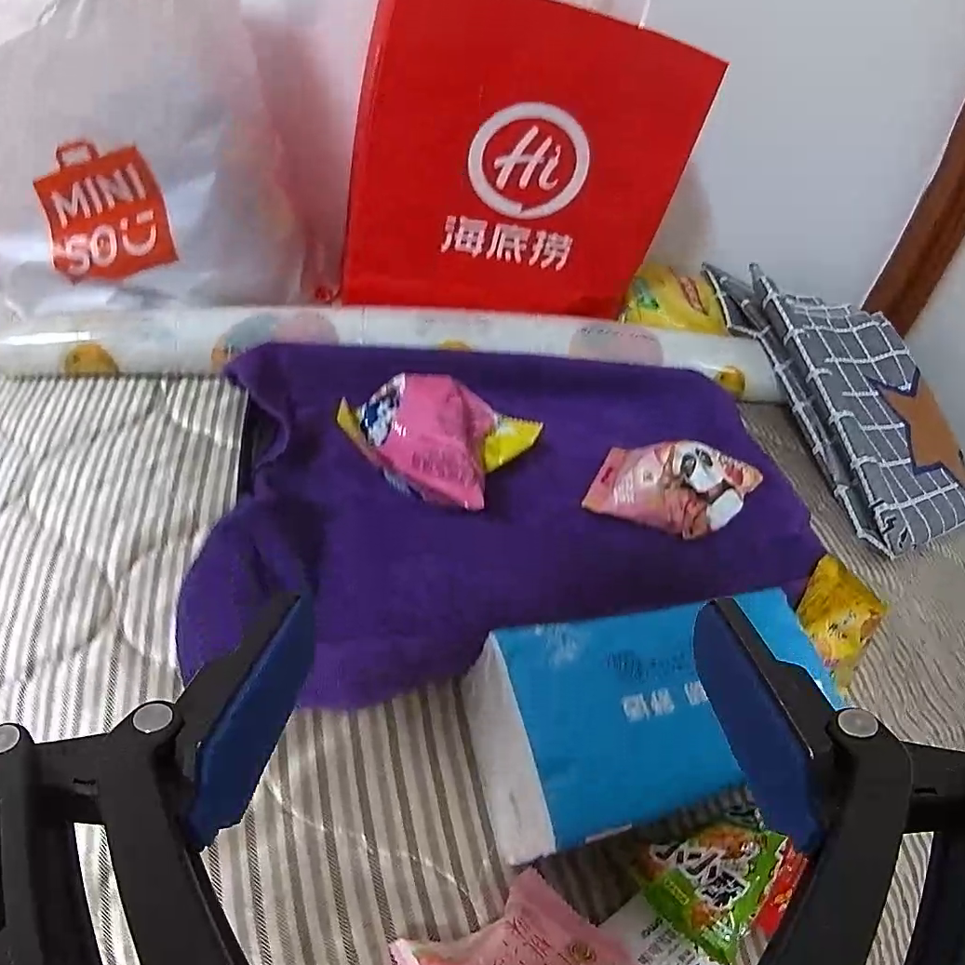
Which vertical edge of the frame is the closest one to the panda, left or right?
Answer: right
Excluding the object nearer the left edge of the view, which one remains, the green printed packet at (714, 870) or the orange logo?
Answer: the green printed packet
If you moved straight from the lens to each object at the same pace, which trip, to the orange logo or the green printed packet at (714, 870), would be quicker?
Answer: the green printed packet
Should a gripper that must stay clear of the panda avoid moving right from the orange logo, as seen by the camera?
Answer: yes
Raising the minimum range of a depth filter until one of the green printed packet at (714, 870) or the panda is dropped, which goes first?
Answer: the green printed packet
